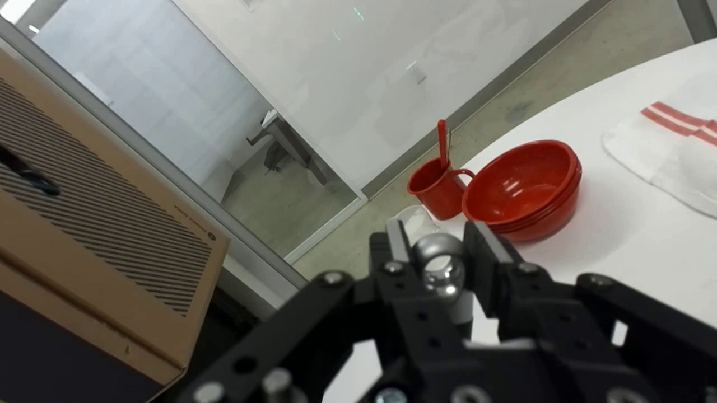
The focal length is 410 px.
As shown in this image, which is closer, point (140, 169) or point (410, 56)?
point (140, 169)

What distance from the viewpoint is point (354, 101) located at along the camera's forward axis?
8.795 feet

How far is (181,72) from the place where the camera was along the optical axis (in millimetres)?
2346

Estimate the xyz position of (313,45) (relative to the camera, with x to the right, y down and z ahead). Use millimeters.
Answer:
(-267, -934, 2463)

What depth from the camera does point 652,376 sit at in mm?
106

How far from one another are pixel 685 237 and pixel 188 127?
99.06 inches

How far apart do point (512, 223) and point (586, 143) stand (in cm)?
21.8

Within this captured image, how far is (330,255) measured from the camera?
280.6 centimetres

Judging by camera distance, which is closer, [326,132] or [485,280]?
[485,280]

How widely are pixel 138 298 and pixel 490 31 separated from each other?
2.65m

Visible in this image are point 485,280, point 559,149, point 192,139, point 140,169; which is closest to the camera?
point 485,280

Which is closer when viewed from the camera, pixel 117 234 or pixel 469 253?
pixel 469 253

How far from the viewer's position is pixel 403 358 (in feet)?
0.31

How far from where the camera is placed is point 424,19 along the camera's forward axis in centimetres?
251.1

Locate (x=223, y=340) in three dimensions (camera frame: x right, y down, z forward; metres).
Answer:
(-0.282, 0.293, 0.864)

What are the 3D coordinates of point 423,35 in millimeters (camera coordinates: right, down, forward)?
(409, -1031, 2554)

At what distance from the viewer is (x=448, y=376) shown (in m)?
0.08

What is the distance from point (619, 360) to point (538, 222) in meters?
0.47

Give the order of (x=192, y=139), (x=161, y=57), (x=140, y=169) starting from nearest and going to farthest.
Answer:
1. (x=140, y=169)
2. (x=161, y=57)
3. (x=192, y=139)

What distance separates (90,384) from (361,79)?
2386 mm

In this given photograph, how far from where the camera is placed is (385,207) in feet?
8.99

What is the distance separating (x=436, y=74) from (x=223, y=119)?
138.6 cm

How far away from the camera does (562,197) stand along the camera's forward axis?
20.11 inches
